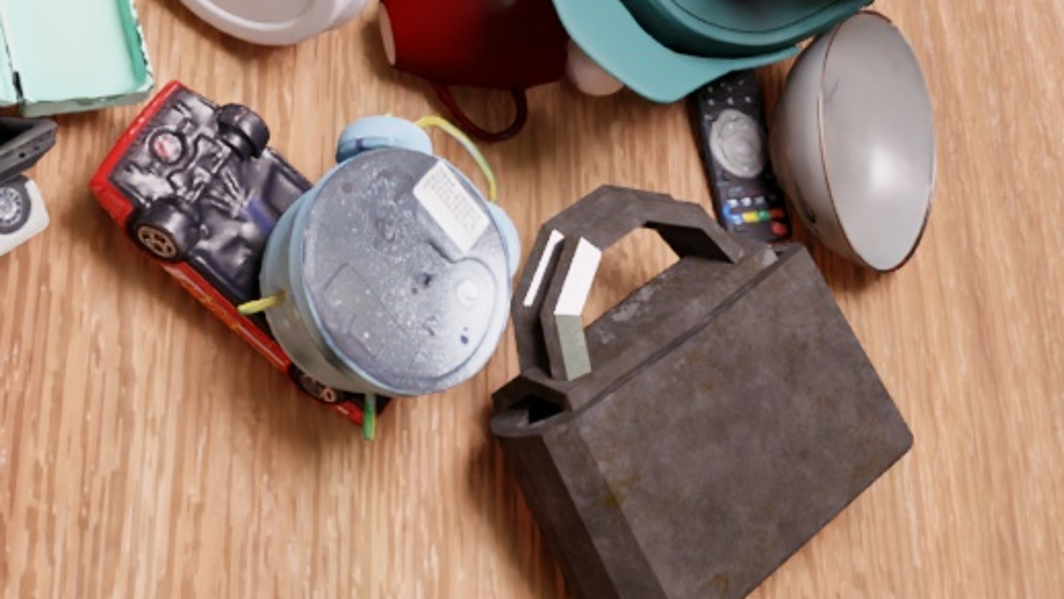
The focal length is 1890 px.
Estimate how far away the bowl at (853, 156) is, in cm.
109.1
